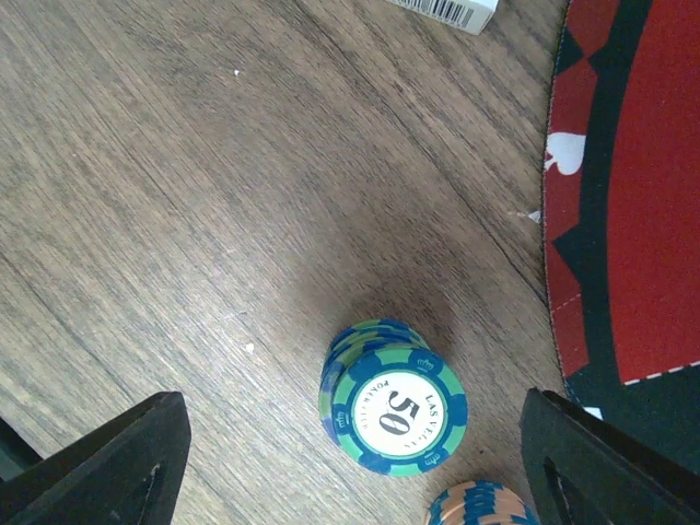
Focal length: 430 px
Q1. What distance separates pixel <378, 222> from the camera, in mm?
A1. About 145 millimetres.

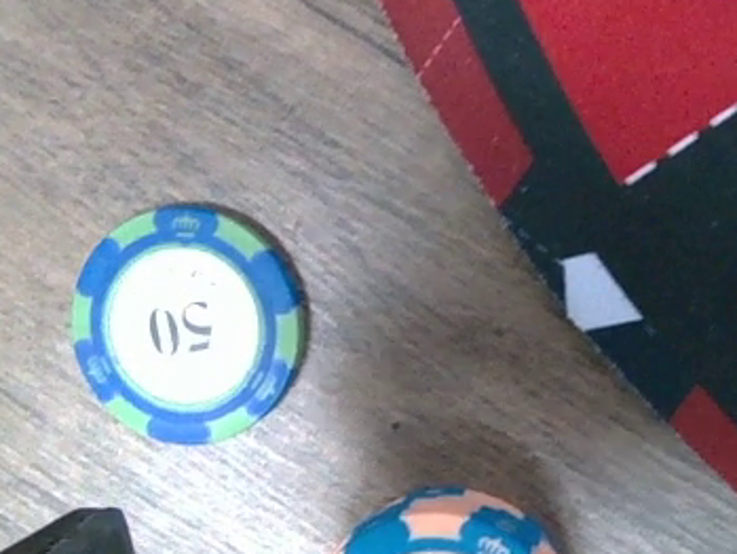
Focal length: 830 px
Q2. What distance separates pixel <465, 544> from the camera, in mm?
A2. About 121 millimetres.

